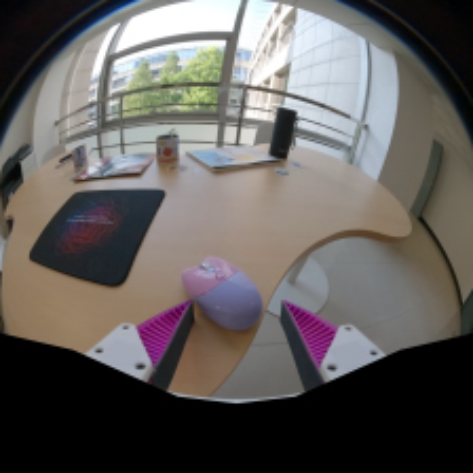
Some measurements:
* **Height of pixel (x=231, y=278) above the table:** 35 mm
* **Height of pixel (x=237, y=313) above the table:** 28 mm
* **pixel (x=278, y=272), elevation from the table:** 0 mm
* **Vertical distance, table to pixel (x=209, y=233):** 0 mm
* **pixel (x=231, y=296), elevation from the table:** 34 mm
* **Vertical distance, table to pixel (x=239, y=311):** 29 mm
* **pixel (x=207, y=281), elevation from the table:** 32 mm
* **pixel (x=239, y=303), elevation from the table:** 32 mm
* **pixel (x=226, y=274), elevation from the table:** 34 mm
